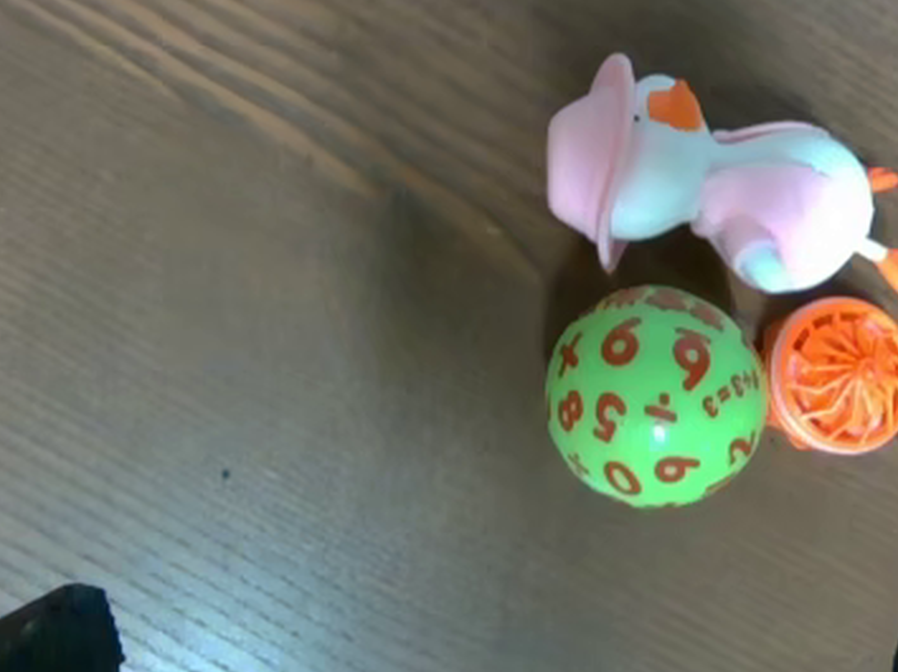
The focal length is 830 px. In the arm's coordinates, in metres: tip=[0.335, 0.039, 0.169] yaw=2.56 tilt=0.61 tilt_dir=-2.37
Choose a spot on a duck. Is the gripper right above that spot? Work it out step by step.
Duck: at (767, 186)
Spot straight below the gripper: (405, 516)
Offset right in the picture: about 0.104 m
Offset up in the picture: about 0.103 m
Picture right, in the arm's axes = (cos(yaw), sin(yaw)) = (cos(2.56), sin(2.56)) = (-0.836, 0.549)
Picture up, in the arm's axes = (-sin(yaw), cos(yaw)) = (-0.549, -0.836)
Move = offset right * picture right + offset up * picture up = 0.104 * (-0.836, 0.549) + 0.103 * (-0.549, -0.836) = (-0.143, -0.029) m
New position = tip + move = (0.335, 0.039) + (-0.143, -0.029) = (0.192, 0.010) m
Distance to move = sqrt((-0.143)^2 + (-0.029)^2) = 0.146 m
Lined up (within 0.02 m)? 0.146 >= 0.02, so no
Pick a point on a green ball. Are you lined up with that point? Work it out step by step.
Green ball: at (653, 389)
Spot straight below the gripper: (405, 516)
Offset right in the picture: about 0.061 m
Offset up in the picture: about 0.039 m
Picture right, in the arm's axes = (cos(yaw), sin(yaw)) = (cos(2.56), sin(2.56)) = (-0.836, 0.549)
Picture up, in the arm's axes = (-sin(yaw), cos(yaw)) = (-0.549, -0.836)
Move = offset right * picture right + offset up * picture up = 0.061 * (-0.836, 0.549) + 0.039 * (-0.549, -0.836) = (-0.072, 0.001) m
New position = tip + move = (0.335, 0.039) + (-0.072, 0.001) = (0.263, 0.040) m
Distance to move = sqrt((-0.072)^2 + 0.001^2) = 0.072 m
Lined up (within 0.02 m)? 0.072 >= 0.02, so no
